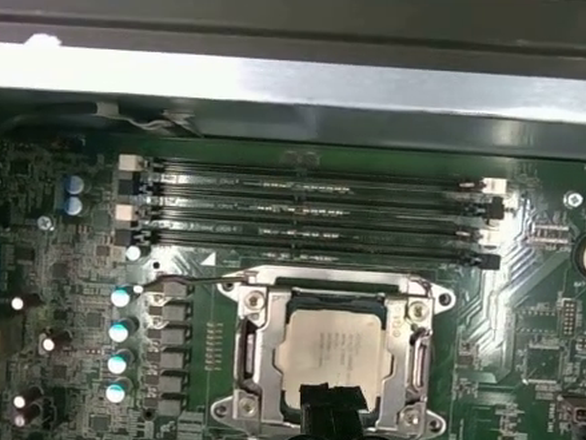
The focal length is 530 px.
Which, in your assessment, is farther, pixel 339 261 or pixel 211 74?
pixel 339 261

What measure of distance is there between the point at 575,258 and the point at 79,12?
220 mm

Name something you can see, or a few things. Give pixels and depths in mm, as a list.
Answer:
- green motherboard (555, 335): 231 mm
- cpu (334, 356): 226 mm

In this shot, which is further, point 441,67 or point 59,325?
point 59,325

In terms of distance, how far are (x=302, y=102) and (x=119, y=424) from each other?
208 mm

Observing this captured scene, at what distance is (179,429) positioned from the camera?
0.238 m

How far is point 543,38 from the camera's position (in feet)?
0.257

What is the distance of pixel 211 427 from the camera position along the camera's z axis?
9.37 inches

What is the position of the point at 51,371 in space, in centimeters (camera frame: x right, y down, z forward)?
(-10.9, 6.8, 23.9)

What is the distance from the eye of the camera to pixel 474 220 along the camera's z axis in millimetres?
226

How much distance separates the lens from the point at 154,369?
237 millimetres

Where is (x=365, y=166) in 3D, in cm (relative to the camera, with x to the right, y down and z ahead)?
(3.1, -2.3, 22.9)

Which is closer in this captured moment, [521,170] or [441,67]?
[441,67]

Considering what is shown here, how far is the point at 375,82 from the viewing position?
0.080m

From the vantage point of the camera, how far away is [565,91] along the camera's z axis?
0.261 ft

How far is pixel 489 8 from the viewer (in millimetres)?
78

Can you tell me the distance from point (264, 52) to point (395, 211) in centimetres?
15.8

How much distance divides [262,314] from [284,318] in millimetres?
11
